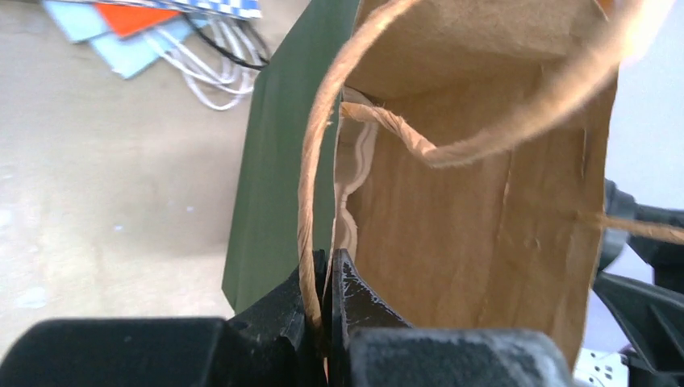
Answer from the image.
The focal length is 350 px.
1. Answer this for the image: the spot at (68, 293) closer to the camera than the spot at (214, 189)? Write 1 for yes and 0 for no.
1
2. Work out whether the spot at (104, 308) or the spot at (267, 326) is the more distant one.
the spot at (104, 308)
3. distance from camera to the spot at (125, 111)? Give it in meters. No need to be exact.
0.35m
4. Along the viewing direction, how far away is the spot at (156, 216)? Give it in meters. No need to be exact.
0.37m
5. Depth to the spot at (170, 18), please. Give it in meters. No need to be exact.
0.37m
